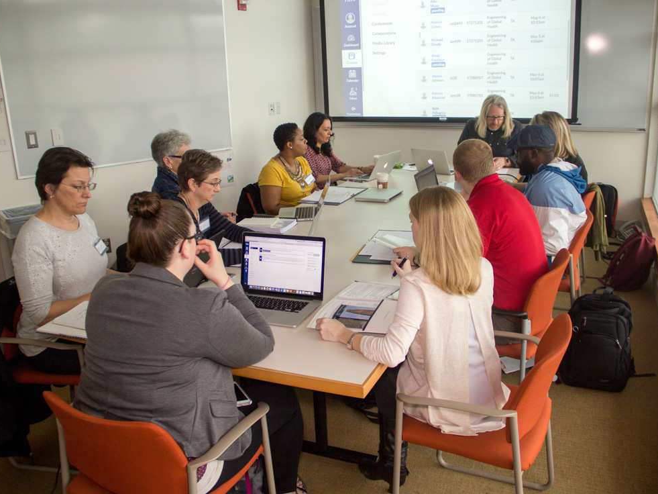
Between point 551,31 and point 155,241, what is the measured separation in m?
4.93

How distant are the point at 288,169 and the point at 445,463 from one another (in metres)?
2.46

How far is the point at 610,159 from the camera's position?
5.23m

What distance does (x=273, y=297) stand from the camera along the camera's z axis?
215cm

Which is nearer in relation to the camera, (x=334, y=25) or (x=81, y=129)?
(x=81, y=129)

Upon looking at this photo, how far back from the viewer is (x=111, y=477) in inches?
54.9

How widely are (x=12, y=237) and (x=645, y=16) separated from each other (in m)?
5.39

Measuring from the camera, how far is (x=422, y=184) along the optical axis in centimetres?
369

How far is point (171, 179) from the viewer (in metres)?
3.15

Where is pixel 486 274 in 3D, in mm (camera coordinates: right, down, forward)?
(503, 87, 1705)

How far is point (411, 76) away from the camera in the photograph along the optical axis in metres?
5.85

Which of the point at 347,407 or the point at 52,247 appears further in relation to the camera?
the point at 347,407

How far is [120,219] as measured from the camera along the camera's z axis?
4124 millimetres

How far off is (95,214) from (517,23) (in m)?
4.24

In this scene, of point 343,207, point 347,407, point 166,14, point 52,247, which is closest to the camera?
point 52,247

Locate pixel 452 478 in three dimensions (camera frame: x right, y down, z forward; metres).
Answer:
(0.49, 0.92, 2.14)

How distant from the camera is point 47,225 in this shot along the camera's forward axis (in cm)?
218

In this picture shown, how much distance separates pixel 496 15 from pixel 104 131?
3.84 metres

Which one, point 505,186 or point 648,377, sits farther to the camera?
point 648,377

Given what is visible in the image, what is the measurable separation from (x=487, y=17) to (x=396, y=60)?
1036mm

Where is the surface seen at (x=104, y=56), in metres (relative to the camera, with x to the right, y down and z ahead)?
(-1.62, -1.38, 3.93)

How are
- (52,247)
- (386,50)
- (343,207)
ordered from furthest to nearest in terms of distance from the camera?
1. (386,50)
2. (343,207)
3. (52,247)

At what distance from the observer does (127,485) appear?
1388 mm
